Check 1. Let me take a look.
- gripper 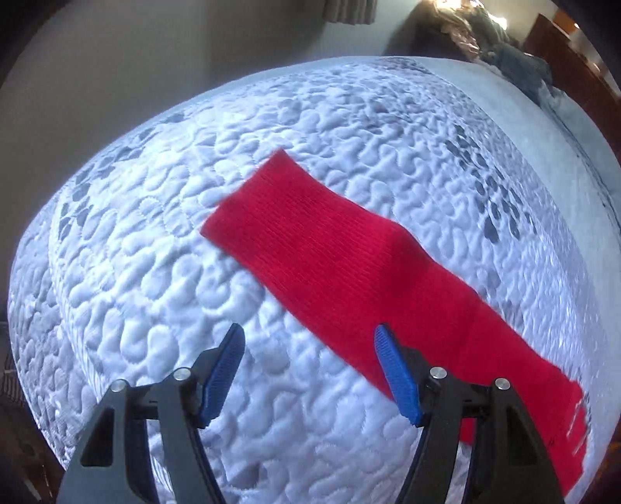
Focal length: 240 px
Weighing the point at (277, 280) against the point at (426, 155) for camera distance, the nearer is the point at (277, 280).
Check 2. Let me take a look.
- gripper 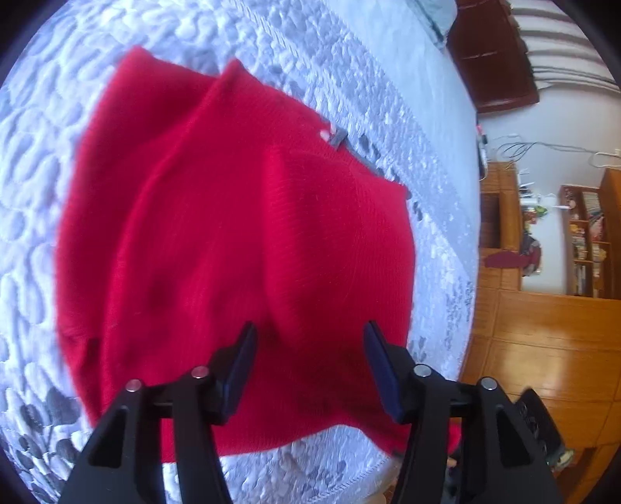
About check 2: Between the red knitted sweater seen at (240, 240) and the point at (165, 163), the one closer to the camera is the point at (165, 163).
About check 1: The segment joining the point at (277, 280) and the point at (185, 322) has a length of 6.1cm.
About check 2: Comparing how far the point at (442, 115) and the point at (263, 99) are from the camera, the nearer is the point at (263, 99).
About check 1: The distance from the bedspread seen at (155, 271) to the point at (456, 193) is 26.4cm.
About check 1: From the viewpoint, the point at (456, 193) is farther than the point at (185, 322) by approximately 7.5cm.
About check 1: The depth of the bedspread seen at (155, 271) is 12.7cm.
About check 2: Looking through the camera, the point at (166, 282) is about 11.3cm away.
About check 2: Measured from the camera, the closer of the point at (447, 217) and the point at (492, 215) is the point at (447, 217).
